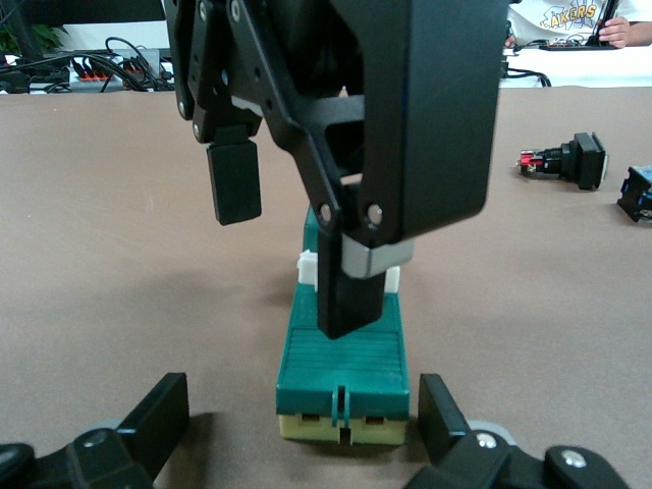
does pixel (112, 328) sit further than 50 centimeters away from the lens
no

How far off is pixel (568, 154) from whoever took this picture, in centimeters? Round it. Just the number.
32

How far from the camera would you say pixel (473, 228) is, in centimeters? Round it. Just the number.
27

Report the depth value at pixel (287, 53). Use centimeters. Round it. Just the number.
11

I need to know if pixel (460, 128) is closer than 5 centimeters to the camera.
no

